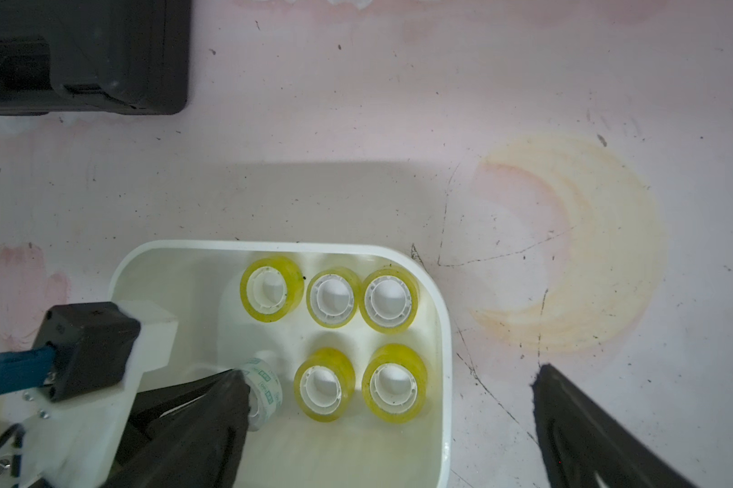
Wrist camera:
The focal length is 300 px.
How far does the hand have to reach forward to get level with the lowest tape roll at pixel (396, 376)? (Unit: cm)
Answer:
Roughly 10.3 cm
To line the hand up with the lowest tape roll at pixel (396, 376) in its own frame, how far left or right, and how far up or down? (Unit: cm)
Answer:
Right: 0.6 cm, then down: 13.3 cm
